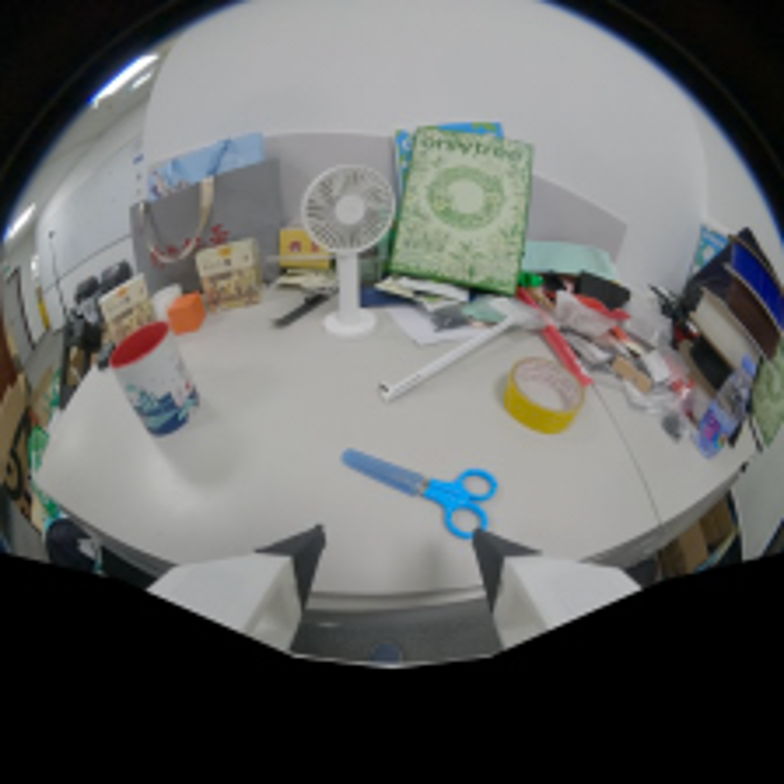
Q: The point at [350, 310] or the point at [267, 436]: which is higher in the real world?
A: The point at [350, 310]
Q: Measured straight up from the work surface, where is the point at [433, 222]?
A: About 123 mm
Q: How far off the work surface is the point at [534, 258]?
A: About 69 mm
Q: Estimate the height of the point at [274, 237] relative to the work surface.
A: About 97 mm
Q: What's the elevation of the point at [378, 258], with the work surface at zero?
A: About 54 mm
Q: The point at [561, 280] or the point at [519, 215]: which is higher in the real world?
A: The point at [519, 215]
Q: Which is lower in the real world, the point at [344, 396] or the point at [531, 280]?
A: The point at [344, 396]
